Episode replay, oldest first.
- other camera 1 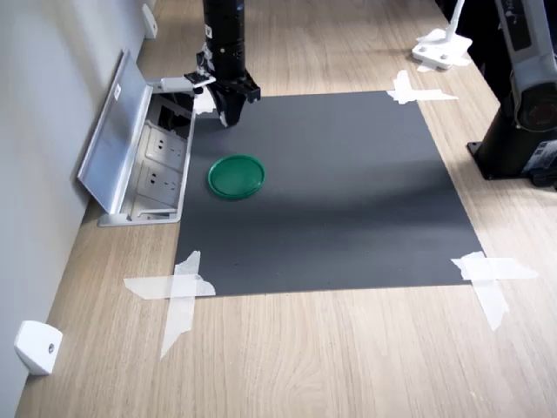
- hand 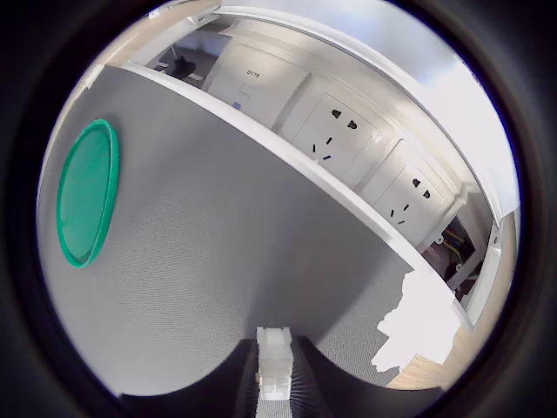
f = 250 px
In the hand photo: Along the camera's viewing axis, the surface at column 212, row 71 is 20cm out.
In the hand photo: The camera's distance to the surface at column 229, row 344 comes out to 8cm.
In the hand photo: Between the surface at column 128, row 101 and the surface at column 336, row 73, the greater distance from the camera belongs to the surface at column 336, row 73.
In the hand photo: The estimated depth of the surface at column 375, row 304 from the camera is 8cm.
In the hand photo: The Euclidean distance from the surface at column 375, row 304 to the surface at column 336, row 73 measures 18cm.
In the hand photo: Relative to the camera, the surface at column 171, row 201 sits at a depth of 8cm.
